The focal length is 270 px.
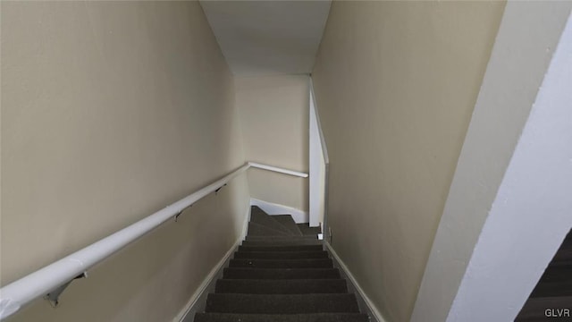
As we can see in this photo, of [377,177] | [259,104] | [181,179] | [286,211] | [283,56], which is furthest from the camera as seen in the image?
[286,211]

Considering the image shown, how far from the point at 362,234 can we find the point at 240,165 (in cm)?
242

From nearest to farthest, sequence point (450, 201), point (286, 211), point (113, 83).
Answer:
point (450, 201) → point (113, 83) → point (286, 211)

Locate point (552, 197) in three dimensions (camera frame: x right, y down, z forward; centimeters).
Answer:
(49, 7, 49)

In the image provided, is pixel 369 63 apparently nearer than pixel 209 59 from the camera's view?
Yes

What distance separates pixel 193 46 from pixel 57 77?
1210mm

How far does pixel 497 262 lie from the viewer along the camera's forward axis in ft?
1.86

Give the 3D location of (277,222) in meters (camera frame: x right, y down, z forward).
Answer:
(-0.14, 1.01, 4.43)

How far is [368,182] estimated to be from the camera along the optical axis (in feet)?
4.12

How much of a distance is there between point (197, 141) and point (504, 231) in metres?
1.51

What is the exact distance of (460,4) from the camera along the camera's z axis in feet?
1.90

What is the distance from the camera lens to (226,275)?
2004 mm

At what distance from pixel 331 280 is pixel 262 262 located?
784 mm

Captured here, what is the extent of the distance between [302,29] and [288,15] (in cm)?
26

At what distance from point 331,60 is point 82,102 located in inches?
71.1

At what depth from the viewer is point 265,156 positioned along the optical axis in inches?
170

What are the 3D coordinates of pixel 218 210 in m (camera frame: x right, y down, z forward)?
(-0.54, 0.40, 2.16)

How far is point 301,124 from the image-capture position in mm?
4094

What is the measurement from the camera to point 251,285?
5.83ft

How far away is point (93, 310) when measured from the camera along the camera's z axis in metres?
0.68

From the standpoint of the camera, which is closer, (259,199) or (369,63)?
(369,63)

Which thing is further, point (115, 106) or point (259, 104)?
point (259, 104)

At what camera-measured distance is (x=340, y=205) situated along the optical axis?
6.47 ft
